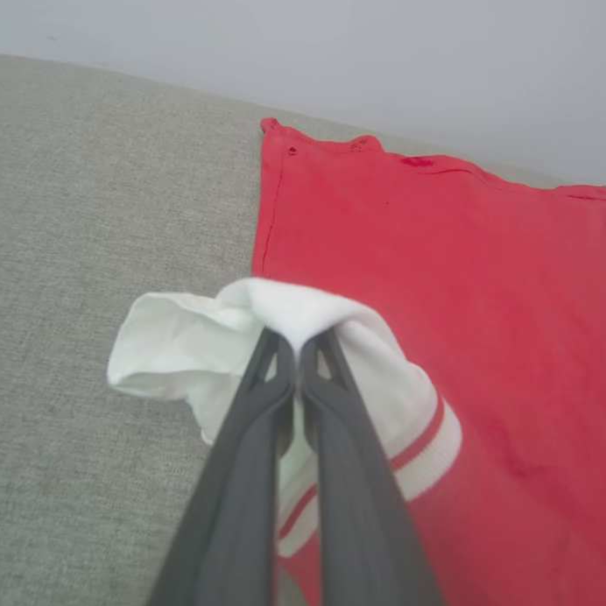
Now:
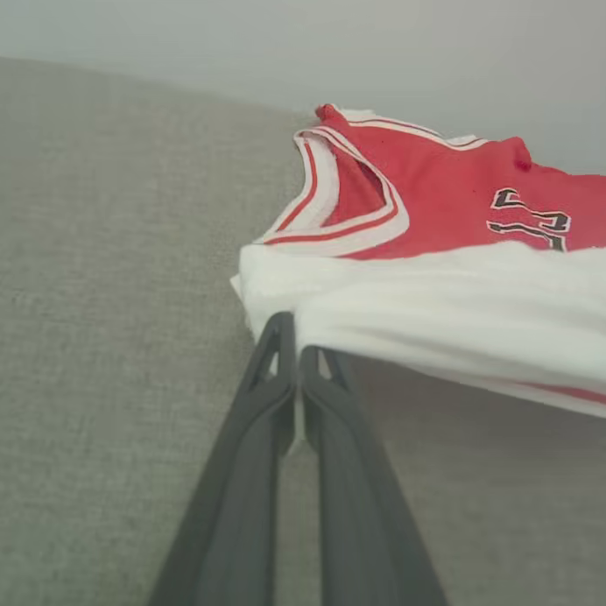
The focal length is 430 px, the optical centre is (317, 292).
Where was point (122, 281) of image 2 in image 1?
[74, 234]
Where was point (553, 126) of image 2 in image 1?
[520, 126]
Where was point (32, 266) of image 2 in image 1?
[1, 220]
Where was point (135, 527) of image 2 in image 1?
[56, 413]
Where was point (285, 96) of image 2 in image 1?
[266, 95]
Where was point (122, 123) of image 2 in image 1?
[95, 110]
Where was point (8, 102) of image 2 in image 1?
out of view
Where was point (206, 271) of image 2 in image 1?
[147, 230]
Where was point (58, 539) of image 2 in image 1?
out of view
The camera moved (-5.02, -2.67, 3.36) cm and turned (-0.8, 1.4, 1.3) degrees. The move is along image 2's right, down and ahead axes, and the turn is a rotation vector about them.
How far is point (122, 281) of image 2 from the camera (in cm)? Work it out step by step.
Same point in image 1: (74, 234)
Lens distortion: small
Without the rotation = (74, 234) rotated by (0.8, -1.4, -1.3) degrees = (58, 233)
Parallax in x = 58 - 122 = -64 px
Pixels from centre = 58 - 317 = -259 px
Depth = (focal length * move right - pixels from centre * move ahead) / parallax = (430 * (-5.02) - (-259) * 3.36) / (-64) = (-2158.6 - (-870.24)) / (-64) = -1288.36 / (-64) = 20.1 cm
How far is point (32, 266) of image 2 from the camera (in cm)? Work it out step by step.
Same point in image 1: (1, 220)
Lens distortion: too large to triangulate
Estimated depth ≈ 19.2 cm
